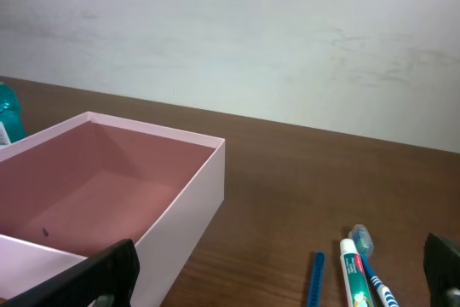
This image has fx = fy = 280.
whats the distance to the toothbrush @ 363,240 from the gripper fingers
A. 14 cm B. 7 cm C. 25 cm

C.

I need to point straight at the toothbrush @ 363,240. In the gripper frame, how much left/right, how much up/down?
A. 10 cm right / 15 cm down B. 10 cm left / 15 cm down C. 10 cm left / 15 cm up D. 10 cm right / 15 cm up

A.

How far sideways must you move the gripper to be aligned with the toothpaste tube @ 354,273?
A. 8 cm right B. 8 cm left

A.

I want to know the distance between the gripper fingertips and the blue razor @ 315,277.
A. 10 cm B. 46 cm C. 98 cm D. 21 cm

D.

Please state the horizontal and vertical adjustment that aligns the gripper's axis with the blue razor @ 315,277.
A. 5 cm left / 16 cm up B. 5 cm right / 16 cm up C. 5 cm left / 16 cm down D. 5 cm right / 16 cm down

D.

